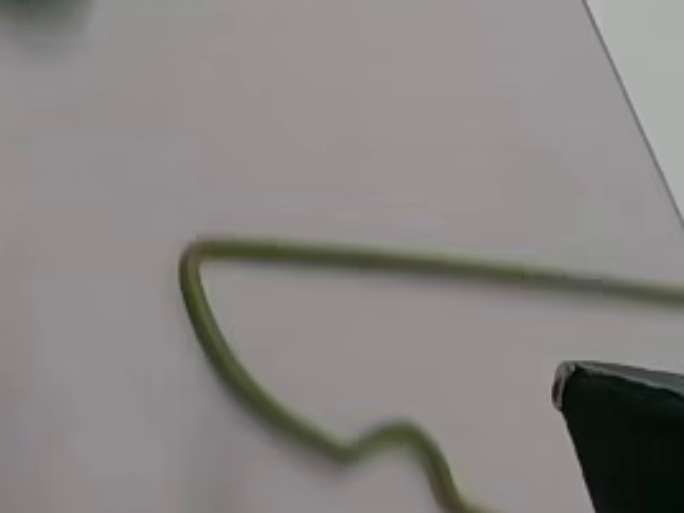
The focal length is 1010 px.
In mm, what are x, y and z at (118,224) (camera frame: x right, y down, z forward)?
(-45, -6, 202)

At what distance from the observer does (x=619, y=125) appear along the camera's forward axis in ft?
1.139

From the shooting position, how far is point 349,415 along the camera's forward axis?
0.741ft

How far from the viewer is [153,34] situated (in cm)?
22.4

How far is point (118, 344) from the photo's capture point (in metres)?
0.192

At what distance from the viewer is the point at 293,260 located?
0.755 ft

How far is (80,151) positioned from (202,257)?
0.034 metres

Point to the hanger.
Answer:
(502,275)

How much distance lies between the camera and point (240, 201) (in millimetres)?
225

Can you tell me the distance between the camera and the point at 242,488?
0.201 meters

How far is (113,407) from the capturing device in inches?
7.36

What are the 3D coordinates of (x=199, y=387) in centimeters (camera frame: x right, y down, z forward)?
(-2.9, 2.7, 20.2)

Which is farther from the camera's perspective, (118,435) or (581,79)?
(581,79)

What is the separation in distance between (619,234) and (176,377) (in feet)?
0.573

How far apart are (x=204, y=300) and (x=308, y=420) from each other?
0.035 m

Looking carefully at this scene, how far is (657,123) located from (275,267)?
0.188 metres
